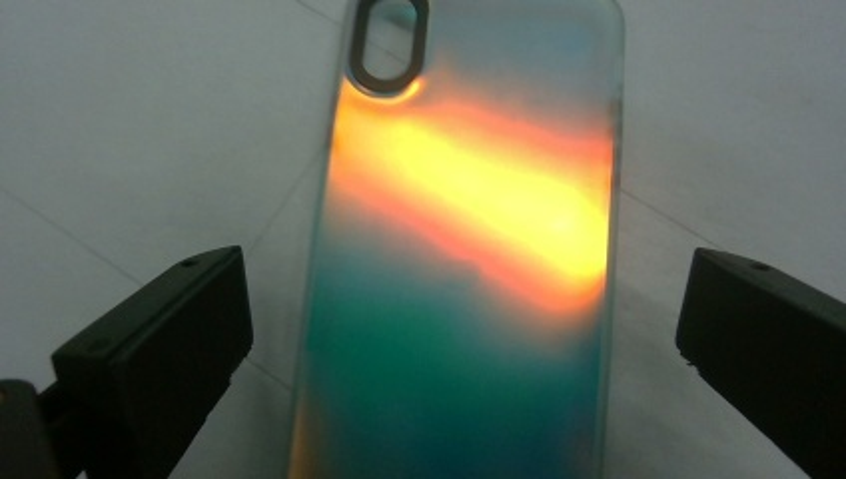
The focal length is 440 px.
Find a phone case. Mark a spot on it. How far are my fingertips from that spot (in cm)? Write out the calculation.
Where the fingertips would meet: at (456, 264), depth: about 11.2 cm
Phone case: at (449, 376), depth: about 11.4 cm
Ahead = object depth - fingertip depth = 11.4 - 11.2 = 0.2 cm
Right of the fingertips: about -0.2 cm
Down from the fingertips: about 2.9 cm
Straight-line distance = sqrt(ahead^2 + right^2 + down^2) = sqrt(0.2^2 + (-0.2)^2 + 2.9^2) = 2.9 cm
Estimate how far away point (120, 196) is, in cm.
12.5
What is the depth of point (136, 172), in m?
0.126
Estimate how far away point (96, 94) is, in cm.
12.9
